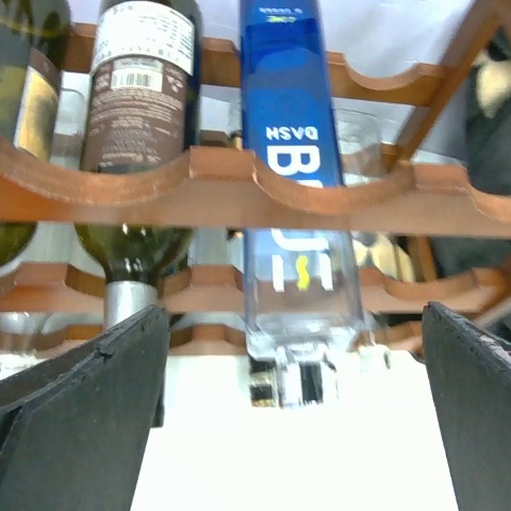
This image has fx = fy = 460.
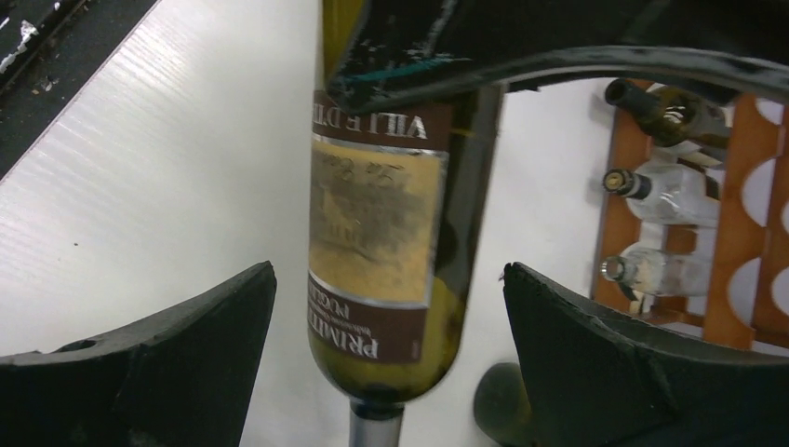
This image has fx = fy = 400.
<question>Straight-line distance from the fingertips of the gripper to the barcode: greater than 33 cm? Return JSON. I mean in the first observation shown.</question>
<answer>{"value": false}</answer>
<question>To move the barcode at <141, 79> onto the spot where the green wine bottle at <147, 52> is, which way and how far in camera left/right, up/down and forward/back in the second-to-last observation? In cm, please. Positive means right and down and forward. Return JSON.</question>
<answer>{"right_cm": 0.0, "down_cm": -2.1, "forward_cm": 1.0}</answer>
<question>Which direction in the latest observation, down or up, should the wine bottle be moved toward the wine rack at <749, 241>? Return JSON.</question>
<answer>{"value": "down"}</answer>
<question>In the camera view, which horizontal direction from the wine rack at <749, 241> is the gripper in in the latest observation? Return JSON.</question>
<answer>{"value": "left"}</answer>
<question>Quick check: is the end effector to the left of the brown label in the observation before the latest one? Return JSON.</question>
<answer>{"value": false}</answer>
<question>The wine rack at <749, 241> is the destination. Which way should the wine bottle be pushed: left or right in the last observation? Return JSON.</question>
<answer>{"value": "right"}</answer>
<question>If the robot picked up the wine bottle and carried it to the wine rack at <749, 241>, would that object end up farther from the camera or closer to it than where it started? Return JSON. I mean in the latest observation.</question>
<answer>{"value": "farther"}</answer>
